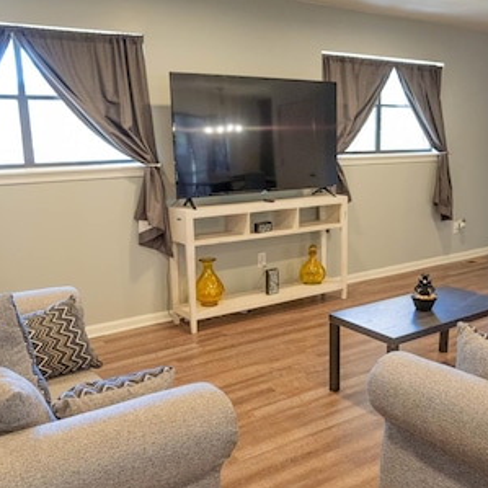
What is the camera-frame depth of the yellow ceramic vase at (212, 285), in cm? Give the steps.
Edge pixels: (210, 257), (210, 307)
Real size across the line of sight ≈ 35.8 cm
Size in the image = 307 - 257 = 50 px
Focal length ≈ 560 px
Distance from the camera = focal length * real size / size in the image = 560 * 35.8 / 50 = 401.0 cm
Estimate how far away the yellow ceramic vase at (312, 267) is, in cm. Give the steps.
Edge pixels: (312, 244), (312, 284)
Real size across the line of sight ≈ 33.7 cm
Size in the image = 284 - 244 = 40 px
Distance from the camera = focal length * real size / size in the image = 560 * 33.7 / 40 = 471.8 cm
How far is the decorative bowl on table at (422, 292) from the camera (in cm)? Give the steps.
Edge pixels: (428, 274), (418, 311)
Real size across the line of sight ≈ 21.0 cm
Size in the image = sqrt((428 - 418)^2 + (311 - 274)^2) = 38 px
Distance from the camera = focal length * real size / size in the image = 560 * 21.0 / 38 = 309.5 cm
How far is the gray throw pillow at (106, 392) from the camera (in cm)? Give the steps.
Edge pixels: (52, 407), (175, 372)
Real size across the line of sight ≈ 35.2 cm
Size in the image = sqrt((175 - 52)^2 + (407 - 372)^2) = 128 px
Distance from the camera = focal length * real size / size in the image = 560 * 35.2 / 128 = 154.0 cm
